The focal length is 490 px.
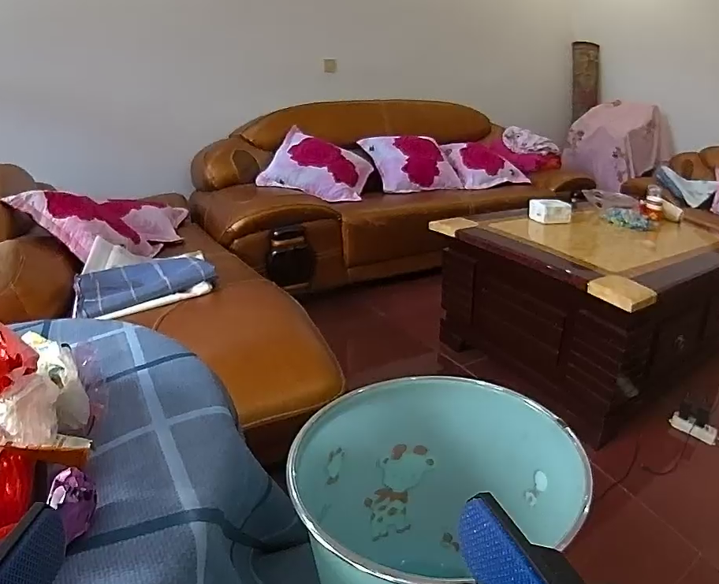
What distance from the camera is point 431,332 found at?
184.8 centimetres

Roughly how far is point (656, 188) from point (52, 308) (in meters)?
2.288

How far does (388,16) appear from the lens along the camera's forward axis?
2.949 metres

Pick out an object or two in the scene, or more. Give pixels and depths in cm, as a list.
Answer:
- dark wooden coffee table (587,291): 112.6 cm
- mint-green bin (430,527): 46.9 cm

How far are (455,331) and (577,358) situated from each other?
538mm

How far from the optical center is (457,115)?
3.020 meters

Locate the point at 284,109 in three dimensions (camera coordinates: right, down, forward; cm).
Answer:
(-37.5, -103.1, 259.0)

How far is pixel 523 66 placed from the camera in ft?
11.966

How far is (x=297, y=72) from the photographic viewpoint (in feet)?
9.040

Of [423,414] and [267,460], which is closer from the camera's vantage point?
[423,414]

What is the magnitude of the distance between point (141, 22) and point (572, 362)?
2.606 m

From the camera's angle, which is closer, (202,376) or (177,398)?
(177,398)

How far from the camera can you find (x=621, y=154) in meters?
3.162

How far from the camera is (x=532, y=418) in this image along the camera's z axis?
0.382 meters

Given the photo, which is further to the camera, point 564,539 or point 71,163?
point 71,163

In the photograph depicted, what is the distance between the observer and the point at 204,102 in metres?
2.528

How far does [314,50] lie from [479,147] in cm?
114.5

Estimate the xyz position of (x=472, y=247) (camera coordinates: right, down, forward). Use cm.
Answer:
(36.0, -14.7, 151.6)
